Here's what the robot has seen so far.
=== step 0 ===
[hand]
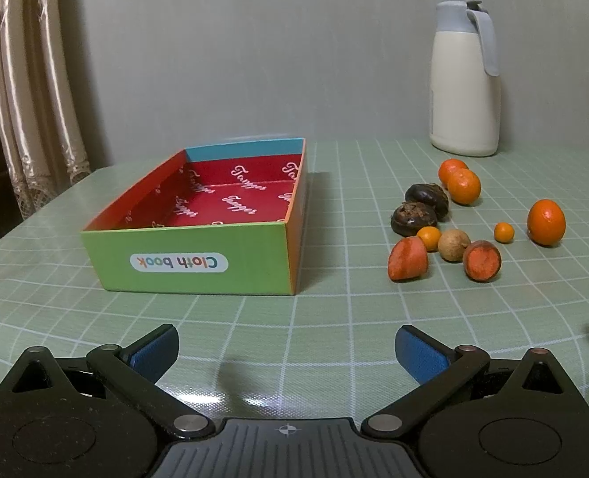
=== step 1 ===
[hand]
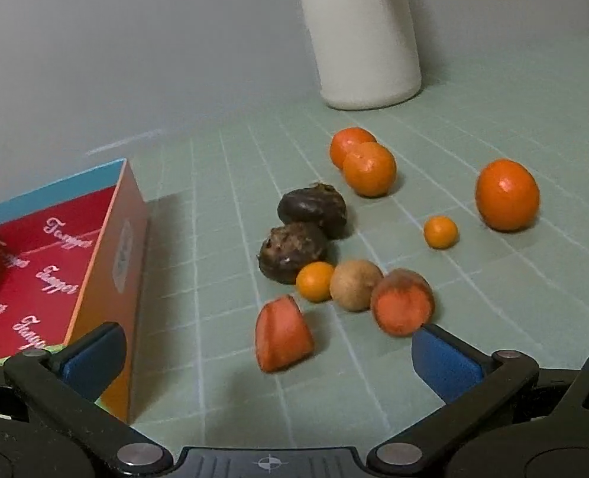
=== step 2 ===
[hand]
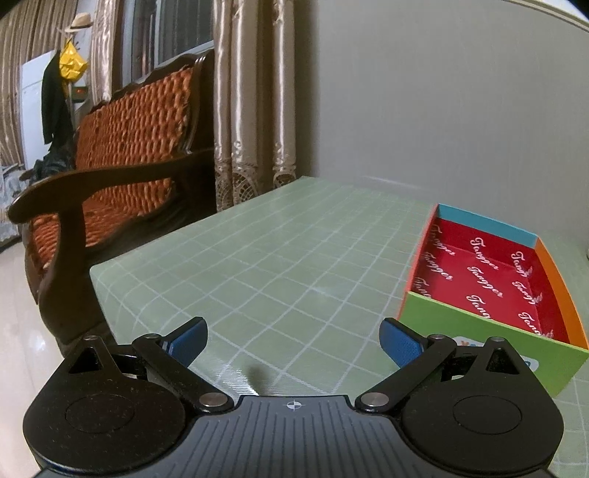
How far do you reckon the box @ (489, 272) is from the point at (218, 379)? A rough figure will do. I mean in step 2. Around 14 inches
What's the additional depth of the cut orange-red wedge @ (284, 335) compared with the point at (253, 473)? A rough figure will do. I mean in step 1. Around 6 inches
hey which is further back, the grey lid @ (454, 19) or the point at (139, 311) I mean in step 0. The grey lid @ (454, 19)
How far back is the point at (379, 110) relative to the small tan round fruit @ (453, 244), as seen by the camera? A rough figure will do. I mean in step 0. Around 15 inches
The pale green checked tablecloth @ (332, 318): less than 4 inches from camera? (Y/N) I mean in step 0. N
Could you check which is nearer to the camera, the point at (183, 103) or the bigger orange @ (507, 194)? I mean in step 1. The bigger orange @ (507, 194)
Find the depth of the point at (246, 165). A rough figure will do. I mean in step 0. Around 17 inches
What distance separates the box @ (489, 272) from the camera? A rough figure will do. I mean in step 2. Around 12 inches
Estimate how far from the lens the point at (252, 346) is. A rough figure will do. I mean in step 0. Around 8 inches
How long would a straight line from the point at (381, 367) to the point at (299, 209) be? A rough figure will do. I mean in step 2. Around 13 inches
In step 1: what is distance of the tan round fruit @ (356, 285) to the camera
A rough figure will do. Around 9 inches
